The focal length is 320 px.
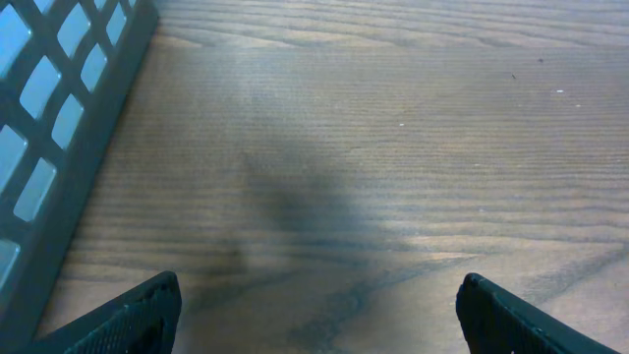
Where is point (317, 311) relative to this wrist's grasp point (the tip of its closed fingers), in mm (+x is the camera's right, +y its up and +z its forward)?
(2, -37, 74)

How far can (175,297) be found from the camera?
0.09 metres

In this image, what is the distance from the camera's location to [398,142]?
22.5cm

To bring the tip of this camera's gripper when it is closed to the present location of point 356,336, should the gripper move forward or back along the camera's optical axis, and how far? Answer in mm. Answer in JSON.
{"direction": "forward", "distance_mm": 69}

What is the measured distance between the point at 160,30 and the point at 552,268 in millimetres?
328

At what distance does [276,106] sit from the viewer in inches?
9.09

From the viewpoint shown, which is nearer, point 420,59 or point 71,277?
point 71,277

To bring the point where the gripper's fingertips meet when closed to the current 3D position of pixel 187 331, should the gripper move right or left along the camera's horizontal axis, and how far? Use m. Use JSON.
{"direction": "left", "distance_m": 0.064}

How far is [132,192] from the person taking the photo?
0.19 meters

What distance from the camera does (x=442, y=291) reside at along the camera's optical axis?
179 millimetres

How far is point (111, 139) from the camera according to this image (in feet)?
0.68

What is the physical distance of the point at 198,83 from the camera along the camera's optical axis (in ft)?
0.77

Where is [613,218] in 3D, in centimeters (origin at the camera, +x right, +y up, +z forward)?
(19.5, -2.7, 20.8)

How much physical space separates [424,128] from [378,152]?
0.04 m

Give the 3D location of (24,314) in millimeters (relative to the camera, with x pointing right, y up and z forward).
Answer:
(-127, -59, 138)

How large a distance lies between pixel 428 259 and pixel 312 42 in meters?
0.19

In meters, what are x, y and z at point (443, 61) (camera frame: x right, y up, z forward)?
(0.107, 0.097, 0.267)

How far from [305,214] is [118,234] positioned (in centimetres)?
10.7

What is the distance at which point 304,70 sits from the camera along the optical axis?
0.25 m

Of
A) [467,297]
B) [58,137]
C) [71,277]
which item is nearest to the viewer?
[467,297]

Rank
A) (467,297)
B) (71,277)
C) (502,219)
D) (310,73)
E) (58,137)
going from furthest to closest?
(310,73) > (502,219) > (71,277) > (58,137) > (467,297)

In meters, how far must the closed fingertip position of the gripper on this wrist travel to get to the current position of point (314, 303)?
0.08

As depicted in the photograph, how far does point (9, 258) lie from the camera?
12.2 centimetres

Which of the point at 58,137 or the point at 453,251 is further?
the point at 453,251

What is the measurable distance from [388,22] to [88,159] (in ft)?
0.84

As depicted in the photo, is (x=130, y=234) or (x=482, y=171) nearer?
(x=130, y=234)

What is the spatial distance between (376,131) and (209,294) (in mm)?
149
